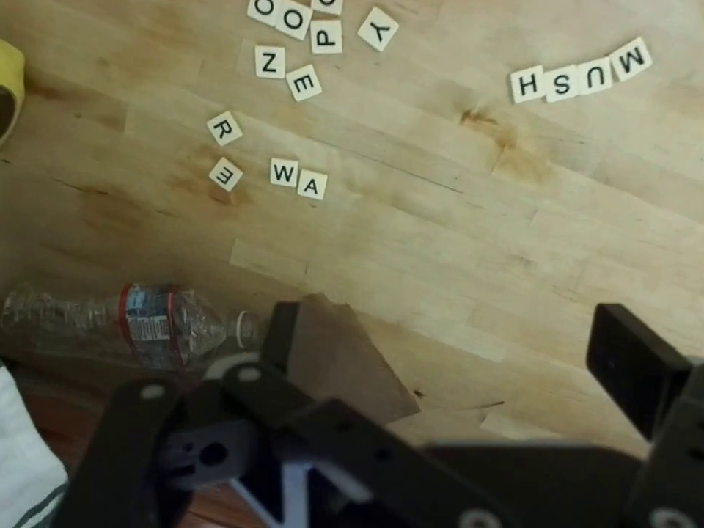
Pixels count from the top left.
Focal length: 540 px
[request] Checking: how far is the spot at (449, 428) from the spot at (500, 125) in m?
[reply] It's about 0.271 metres.
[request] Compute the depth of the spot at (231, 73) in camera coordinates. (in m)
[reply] It's about 0.347 metres away.
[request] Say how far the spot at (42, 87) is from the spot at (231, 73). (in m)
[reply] The distance is about 0.135 metres.
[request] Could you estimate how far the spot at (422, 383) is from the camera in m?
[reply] Roughly 0.458 metres.
